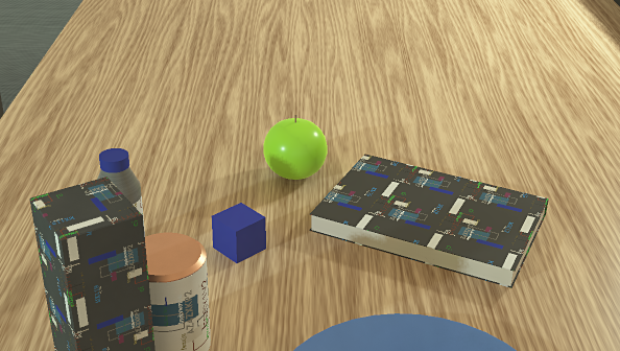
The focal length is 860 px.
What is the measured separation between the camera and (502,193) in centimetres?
104.1

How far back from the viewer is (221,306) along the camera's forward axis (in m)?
0.883

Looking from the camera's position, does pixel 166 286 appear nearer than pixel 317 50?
Yes

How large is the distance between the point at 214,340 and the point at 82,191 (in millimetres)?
230

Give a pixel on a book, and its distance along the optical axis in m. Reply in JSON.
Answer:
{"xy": [433, 218], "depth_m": 0.990}

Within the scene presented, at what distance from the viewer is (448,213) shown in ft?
3.281

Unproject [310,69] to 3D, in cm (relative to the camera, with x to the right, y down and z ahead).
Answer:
(0.1, -17.5, 142.3)

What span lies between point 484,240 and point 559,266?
0.089m

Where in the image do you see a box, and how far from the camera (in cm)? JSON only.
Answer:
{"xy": [98, 300], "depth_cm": 66.7}

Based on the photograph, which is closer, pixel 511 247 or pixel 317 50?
pixel 511 247

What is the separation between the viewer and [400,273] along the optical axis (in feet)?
3.074

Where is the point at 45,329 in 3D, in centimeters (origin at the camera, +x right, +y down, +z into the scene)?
(-25.8, 15.0, 84.9)

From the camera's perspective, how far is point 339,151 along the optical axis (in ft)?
3.857

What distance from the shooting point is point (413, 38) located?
1.559 m

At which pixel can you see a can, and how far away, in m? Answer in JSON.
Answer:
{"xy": [177, 300], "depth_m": 0.757}

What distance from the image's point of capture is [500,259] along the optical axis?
92.2cm

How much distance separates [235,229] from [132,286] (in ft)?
0.850

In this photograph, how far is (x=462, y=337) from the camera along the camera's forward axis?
81.6 cm

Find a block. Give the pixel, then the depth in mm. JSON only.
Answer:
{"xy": [239, 232], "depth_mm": 931}

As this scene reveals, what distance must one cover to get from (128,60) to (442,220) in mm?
687

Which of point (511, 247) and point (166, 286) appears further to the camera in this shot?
point (511, 247)
